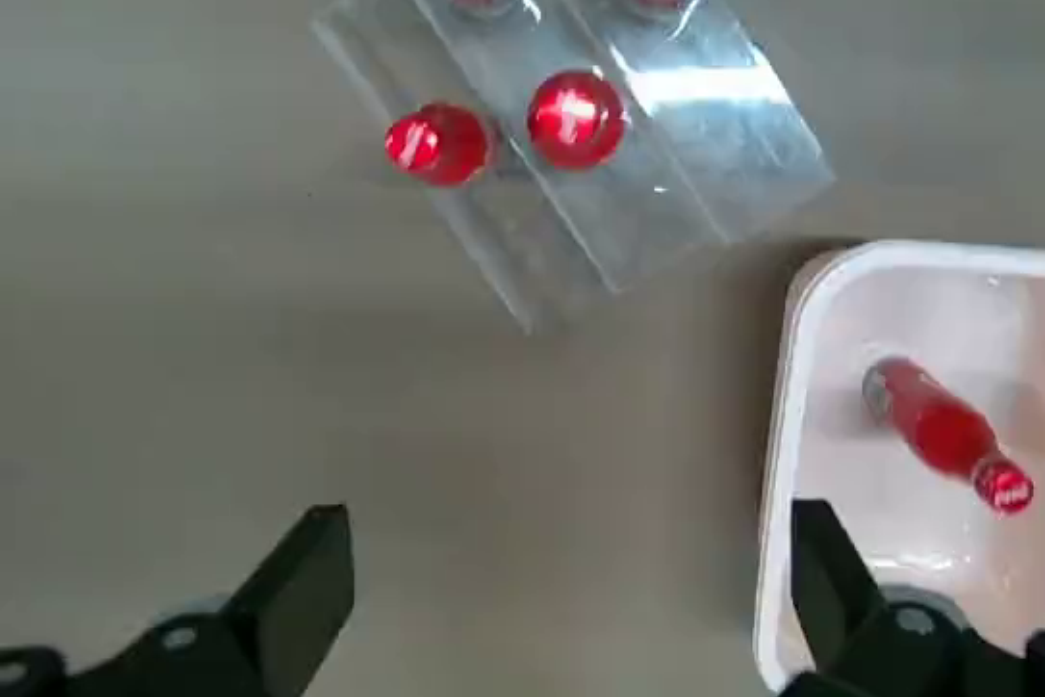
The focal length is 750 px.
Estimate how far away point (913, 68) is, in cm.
57.0
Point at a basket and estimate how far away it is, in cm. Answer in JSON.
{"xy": [782, 457], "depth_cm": 47.0}
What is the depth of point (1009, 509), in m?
0.430
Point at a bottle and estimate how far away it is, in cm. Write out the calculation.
Pixel: (942, 432)
Edge pixels: (928, 464), (970, 407)
Size in the image = √((970 − 928)² + (464 − 407)²) = 71 px
Actual size ≈ 4.8 cm
Depth = focal length × actual size / size in the image = 750 × 4.8 / 71 = 50.7 cm
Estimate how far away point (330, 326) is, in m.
0.604
